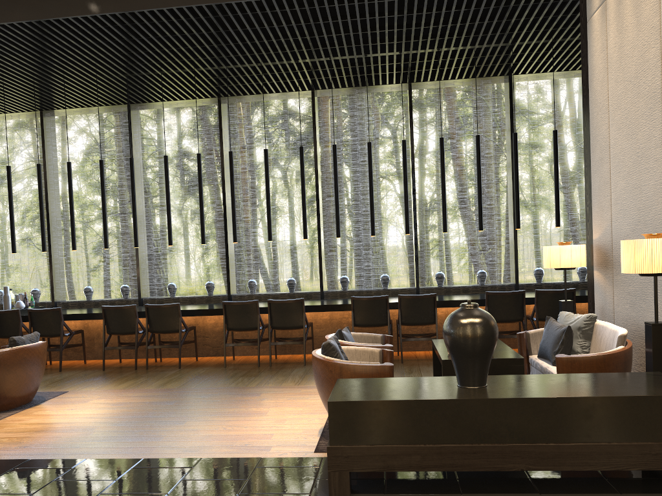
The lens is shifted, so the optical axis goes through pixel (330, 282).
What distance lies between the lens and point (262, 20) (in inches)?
247

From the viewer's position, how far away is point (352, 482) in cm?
325

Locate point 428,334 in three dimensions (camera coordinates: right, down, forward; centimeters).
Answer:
(123, 66, 717)

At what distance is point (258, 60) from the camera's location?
8.15 meters

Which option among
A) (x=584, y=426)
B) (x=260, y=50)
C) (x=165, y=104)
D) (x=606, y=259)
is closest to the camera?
(x=584, y=426)

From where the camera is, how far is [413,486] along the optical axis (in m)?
3.16

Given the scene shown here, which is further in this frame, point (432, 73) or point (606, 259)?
point (432, 73)

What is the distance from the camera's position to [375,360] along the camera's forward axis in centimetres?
451

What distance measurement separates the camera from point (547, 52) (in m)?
7.70

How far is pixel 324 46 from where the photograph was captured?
7319 millimetres

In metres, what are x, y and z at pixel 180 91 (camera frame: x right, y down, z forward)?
(-2.33, -2.94, 8.82)

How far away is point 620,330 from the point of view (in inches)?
162

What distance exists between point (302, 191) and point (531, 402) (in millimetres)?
5384

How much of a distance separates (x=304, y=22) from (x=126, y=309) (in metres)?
4.08

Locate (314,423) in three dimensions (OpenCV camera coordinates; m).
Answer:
(-0.13, 1.11, 4.50)

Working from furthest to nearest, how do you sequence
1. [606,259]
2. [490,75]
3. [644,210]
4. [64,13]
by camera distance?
[490,75] > [64,13] > [606,259] > [644,210]

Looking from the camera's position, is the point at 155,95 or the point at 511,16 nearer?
the point at 511,16

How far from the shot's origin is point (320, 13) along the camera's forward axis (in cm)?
624

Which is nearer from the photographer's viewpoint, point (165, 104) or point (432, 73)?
point (432, 73)

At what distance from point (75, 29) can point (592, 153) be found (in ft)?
18.2

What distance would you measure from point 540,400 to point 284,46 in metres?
6.27

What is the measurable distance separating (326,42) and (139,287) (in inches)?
193

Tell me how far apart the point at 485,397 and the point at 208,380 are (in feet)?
13.2
